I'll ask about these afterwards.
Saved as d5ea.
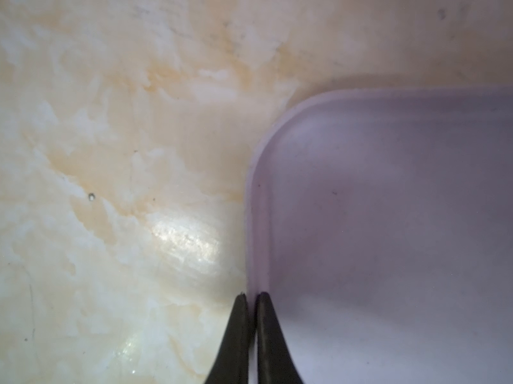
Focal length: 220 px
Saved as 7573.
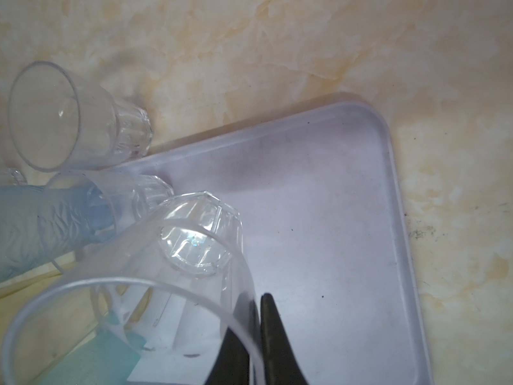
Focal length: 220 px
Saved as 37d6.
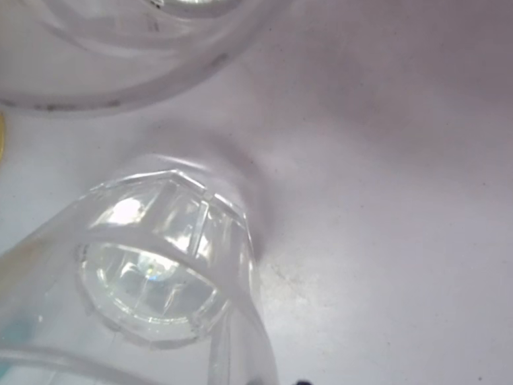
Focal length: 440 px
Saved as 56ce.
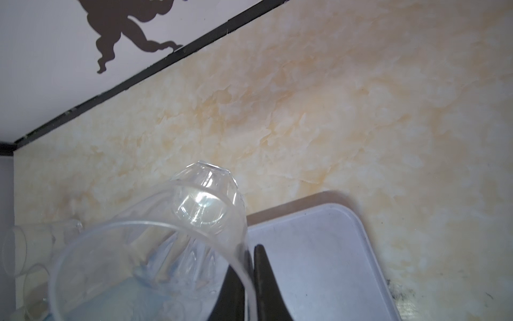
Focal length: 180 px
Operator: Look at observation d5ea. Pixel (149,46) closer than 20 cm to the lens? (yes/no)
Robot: yes
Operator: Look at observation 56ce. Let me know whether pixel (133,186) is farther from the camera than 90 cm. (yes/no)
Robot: no
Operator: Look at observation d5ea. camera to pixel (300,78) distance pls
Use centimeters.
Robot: about 8.8 cm
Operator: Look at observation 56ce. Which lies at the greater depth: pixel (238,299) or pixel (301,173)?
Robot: pixel (301,173)
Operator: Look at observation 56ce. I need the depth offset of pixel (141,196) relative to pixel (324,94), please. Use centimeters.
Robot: about 9.5 cm
